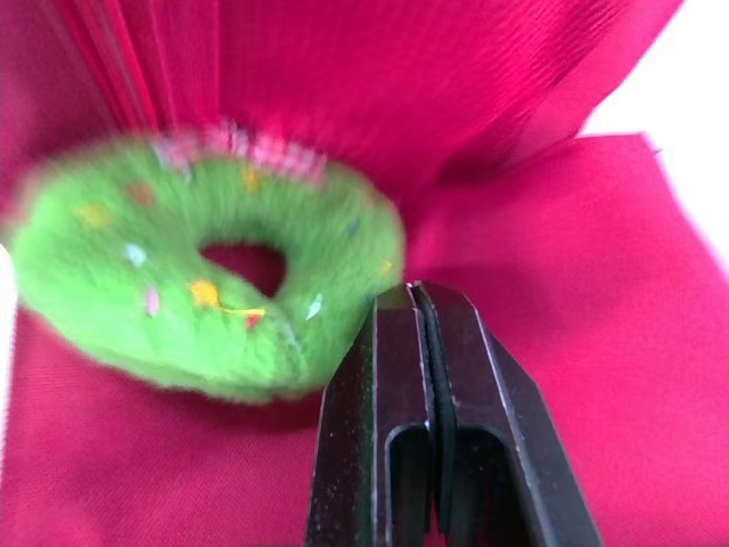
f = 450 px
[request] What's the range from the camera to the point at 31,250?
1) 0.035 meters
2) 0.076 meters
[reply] 2) 0.076 meters
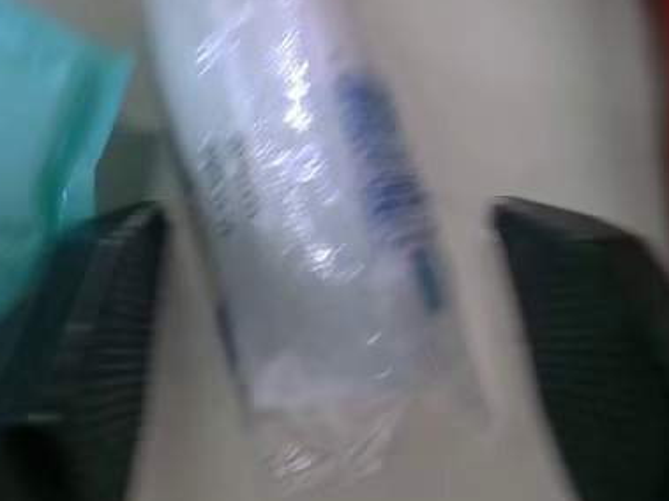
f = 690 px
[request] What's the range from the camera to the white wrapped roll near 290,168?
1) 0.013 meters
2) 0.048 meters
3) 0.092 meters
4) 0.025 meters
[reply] 3) 0.092 meters
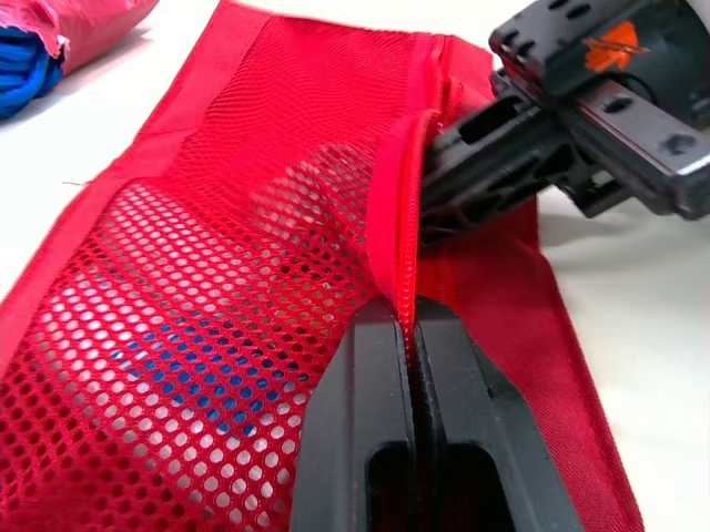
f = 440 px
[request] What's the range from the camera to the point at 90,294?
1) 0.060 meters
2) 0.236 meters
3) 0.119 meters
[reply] 3) 0.119 meters
